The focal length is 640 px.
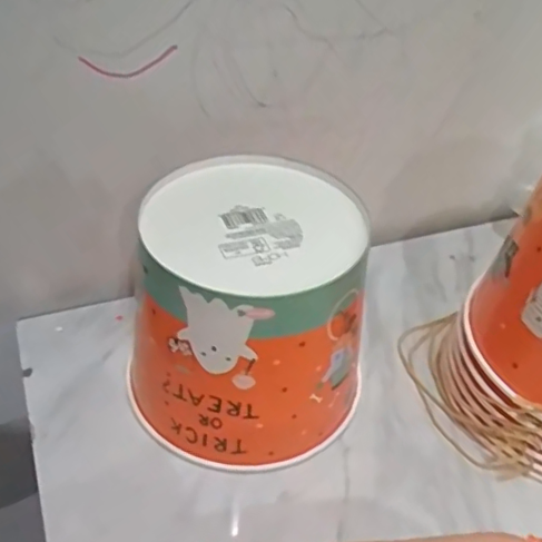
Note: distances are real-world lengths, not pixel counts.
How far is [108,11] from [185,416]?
239 mm

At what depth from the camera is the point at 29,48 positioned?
13.76 inches

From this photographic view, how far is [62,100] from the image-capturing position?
38.6 cm

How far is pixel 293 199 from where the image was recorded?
1.274 feet

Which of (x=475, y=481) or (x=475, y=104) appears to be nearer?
(x=475, y=481)

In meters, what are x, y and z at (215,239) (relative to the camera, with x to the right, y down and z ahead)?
(-0.031, -0.017, 0.358)

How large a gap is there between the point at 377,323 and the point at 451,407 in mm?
89

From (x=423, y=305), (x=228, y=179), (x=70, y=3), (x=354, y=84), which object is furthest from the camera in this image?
(x=423, y=305)

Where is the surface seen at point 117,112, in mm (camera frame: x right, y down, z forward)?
(-97, -100, 406)

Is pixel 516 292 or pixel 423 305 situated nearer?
pixel 516 292

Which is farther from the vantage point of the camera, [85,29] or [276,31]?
[276,31]

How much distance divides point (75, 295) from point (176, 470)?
17.1 cm

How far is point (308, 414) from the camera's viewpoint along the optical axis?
1.243ft

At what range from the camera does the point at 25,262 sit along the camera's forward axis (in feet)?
1.480

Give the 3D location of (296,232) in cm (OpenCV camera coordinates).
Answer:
(1.5, -2.2, 37.0)

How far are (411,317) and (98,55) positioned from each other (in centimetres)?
29.4

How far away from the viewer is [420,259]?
1.802ft

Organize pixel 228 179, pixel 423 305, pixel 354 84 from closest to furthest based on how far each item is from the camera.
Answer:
pixel 228 179 → pixel 354 84 → pixel 423 305

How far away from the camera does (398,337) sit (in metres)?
0.483

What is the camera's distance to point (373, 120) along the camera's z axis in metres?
0.481

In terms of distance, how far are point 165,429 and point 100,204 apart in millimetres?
161

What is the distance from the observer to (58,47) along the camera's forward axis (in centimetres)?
36.3

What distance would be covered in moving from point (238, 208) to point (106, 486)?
0.610 ft
